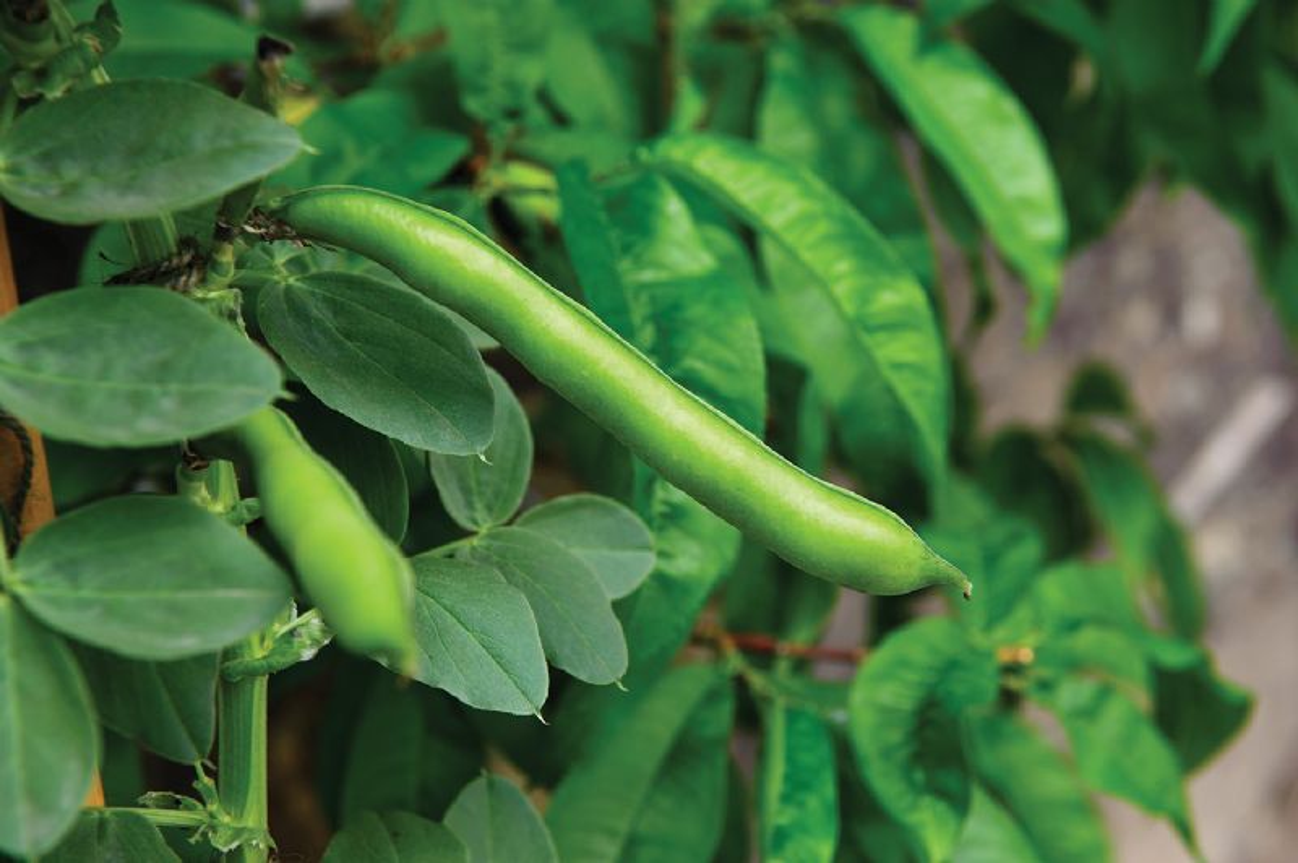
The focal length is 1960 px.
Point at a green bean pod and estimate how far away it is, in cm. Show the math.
Pixel: (628, 391)
Endpoints: (302, 192), (964, 591)
Apparent span = √((964 − 302)² + (591 − 192)²) = 773 px
Actual span ≈ 16.2 cm
Depth = focal length × actual span / apparent span = 1960 × 16.2 / 773 = 41.1 cm
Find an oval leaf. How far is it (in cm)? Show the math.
Pixel: (833, 268)
Endpoints: (706, 135), (949, 424)
Apparent span = √((949 − 706)² + (424 − 135)²) = 378 px
Actual span ≈ 10.7 cm
Depth = focal length × actual span / apparent span = 1960 × 10.7 / 378 = 55.5 cm
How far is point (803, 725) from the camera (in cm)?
58.3
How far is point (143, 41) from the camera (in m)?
0.61
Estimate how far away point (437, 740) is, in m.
0.60
